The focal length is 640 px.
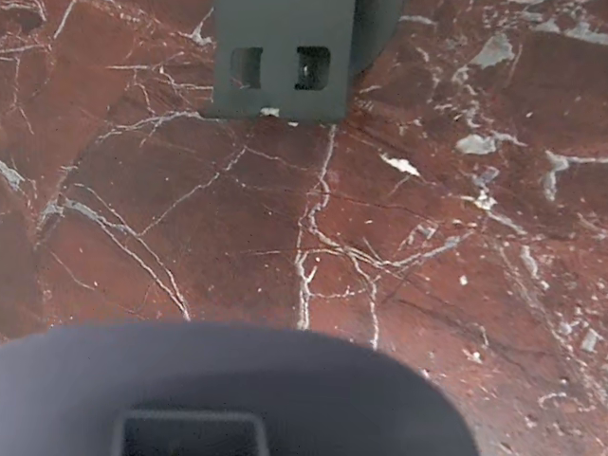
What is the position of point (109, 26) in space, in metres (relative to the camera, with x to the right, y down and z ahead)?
(-0.098, -0.094, 0.307)

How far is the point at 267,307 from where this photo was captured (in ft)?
0.934

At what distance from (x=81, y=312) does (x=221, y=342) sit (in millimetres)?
267

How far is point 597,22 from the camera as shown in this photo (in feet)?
0.802

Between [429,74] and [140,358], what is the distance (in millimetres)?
212

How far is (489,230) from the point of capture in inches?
10.08

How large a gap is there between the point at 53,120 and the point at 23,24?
54mm

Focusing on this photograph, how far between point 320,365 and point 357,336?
0.646ft

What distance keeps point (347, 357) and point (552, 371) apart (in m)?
0.192

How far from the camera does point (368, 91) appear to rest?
269mm

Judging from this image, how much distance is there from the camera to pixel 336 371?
79 millimetres

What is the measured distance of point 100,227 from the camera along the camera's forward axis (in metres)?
0.312

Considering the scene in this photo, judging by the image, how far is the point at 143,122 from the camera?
30.3 cm

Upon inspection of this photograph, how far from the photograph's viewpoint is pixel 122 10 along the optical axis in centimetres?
30.5

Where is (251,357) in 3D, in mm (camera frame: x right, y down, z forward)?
(-7, 14, 75)

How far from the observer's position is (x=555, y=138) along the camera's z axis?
0.249 meters

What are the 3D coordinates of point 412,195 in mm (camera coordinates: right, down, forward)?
(39, -12, 265)
